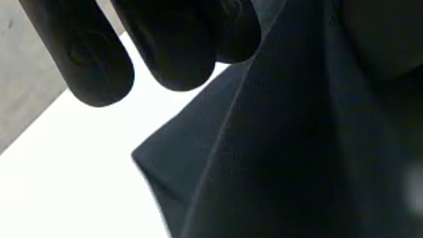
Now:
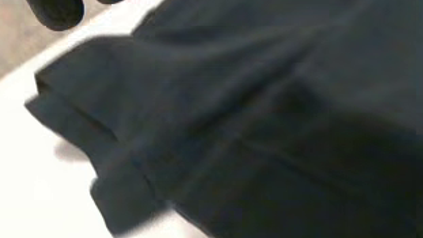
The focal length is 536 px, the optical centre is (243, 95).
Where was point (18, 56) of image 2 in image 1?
[9, 130]
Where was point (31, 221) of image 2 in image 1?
out of view
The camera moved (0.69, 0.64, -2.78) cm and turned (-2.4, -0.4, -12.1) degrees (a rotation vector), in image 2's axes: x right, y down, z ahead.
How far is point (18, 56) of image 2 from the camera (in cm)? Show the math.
In image 1: (9, 130)
Lens distortion: small
Without the rotation = (9, 130) rotated by (2.4, 0.4, 12.1) degrees = (14, 58)
Disparity in x = 14 − 18 = -4 px, too small to triangulate
Estimated depth ≈ 68.2 cm
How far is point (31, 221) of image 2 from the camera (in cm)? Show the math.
In image 1: out of view, so can't triangulate
Estimated depth ≈ 38.8 cm
